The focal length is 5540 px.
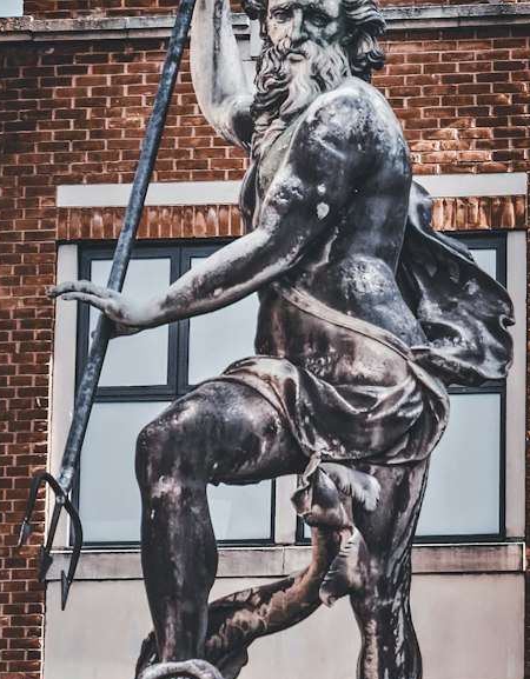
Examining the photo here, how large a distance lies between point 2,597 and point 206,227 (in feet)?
9.81

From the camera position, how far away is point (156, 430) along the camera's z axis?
1522cm

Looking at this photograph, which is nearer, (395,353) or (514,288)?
(395,353)

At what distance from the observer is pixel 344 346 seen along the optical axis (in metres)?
15.5

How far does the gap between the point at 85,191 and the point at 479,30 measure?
10.1 feet

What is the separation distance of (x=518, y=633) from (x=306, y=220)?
22.1 metres

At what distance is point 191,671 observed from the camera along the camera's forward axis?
14661 mm

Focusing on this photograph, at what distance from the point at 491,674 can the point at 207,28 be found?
827 inches

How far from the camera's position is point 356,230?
15825mm

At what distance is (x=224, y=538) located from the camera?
126 ft

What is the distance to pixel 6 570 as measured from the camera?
3909 cm

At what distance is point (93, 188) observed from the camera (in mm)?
40010

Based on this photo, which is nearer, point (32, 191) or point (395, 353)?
point (395, 353)

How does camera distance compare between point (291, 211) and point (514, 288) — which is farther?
point (514, 288)

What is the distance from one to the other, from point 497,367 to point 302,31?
113 centimetres

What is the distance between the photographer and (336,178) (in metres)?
15.6

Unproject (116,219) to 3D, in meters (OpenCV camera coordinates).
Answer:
(-1.07, -0.86, 39.65)

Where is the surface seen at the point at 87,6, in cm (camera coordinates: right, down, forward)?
(-131, -246, 4092)

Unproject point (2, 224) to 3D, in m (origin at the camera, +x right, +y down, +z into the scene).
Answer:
(-1.90, -0.84, 40.30)

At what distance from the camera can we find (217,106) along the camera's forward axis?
16.6 metres

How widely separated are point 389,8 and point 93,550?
4.41 metres
